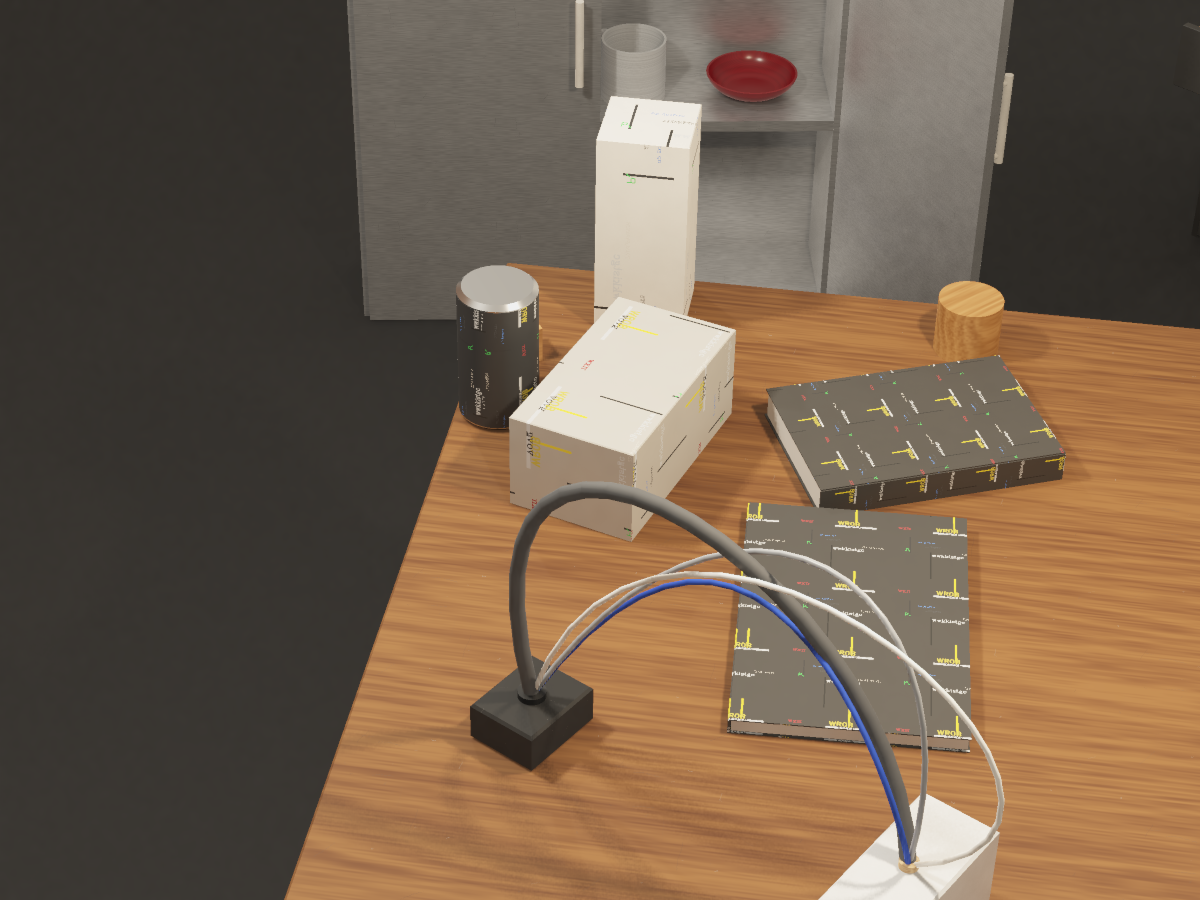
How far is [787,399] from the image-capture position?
6.501 feet

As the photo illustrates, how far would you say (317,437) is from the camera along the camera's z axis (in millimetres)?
3216

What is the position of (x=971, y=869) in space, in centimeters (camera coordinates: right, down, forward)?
(23.3, 26.3, 152.8)

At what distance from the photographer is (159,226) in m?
3.631

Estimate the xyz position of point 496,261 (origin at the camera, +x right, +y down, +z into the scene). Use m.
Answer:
(-0.143, -0.261, 3.381)

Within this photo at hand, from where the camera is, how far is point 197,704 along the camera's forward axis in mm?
2803

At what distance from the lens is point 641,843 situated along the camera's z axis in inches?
63.81

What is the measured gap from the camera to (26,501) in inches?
122.04

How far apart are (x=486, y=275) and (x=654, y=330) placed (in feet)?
0.464

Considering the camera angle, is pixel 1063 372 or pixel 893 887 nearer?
pixel 893 887

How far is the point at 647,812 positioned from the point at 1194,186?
2.384m

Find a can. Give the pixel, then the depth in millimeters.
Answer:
[496,343], 1931 millimeters

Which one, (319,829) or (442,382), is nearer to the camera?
(319,829)

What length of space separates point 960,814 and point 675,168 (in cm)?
66.6

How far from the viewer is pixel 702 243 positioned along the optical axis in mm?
3576

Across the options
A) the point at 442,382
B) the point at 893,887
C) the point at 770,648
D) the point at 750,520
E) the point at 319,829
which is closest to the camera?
the point at 893,887

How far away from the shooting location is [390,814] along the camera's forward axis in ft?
5.378

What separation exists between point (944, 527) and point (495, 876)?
48.5 centimetres

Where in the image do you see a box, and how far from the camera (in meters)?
[623, 413], 1.865 meters
